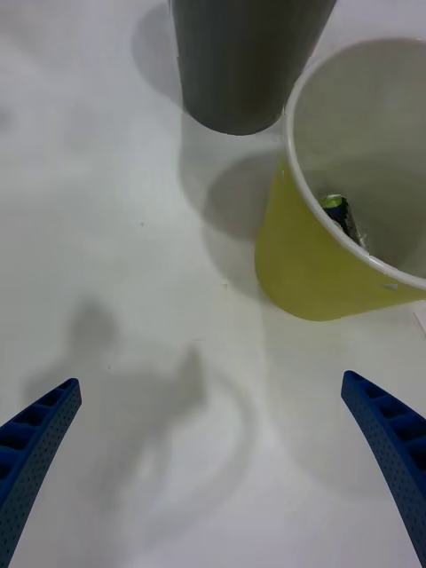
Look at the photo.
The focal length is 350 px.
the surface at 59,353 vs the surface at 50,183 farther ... the surface at 50,183
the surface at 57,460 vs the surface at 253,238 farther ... the surface at 253,238
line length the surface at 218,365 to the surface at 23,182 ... 333 mm
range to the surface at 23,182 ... 436 mm
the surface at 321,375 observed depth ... 408 mm
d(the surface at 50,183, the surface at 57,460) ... 325 mm
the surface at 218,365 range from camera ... 401 mm
